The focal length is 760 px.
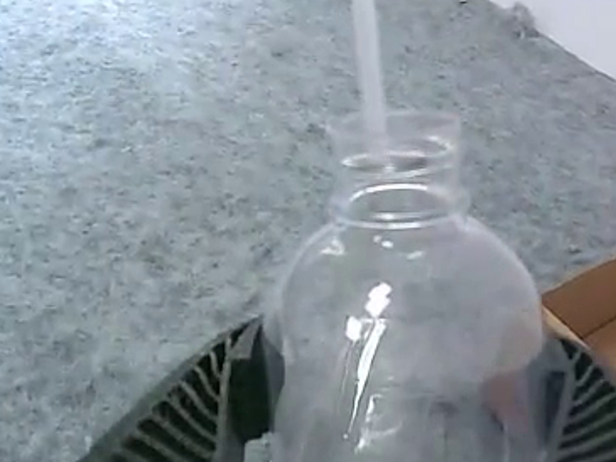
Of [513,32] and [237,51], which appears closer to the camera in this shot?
[237,51]

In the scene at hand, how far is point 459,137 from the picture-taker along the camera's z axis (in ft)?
1.352

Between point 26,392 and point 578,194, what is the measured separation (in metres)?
0.277

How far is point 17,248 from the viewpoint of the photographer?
0.986 feet

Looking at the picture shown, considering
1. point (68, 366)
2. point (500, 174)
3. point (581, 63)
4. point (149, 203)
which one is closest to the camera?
point (68, 366)

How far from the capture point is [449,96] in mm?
447

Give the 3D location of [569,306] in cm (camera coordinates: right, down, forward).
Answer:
(10.1, 2.9, 28.7)

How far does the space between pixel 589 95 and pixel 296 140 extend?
217mm

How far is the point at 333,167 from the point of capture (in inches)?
14.61

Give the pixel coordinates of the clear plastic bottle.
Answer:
(405, 294)

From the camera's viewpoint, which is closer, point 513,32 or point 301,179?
point 301,179

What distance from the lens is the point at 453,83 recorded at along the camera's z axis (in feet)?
1.502

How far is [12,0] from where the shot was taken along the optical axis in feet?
1.427

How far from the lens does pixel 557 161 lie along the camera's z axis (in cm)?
41.4

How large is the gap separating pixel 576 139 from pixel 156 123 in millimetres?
238

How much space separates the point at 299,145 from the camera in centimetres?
38.0

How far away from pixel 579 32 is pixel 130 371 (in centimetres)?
40.1

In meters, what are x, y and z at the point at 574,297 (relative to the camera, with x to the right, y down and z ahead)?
(0.102, 0.026, 0.284)
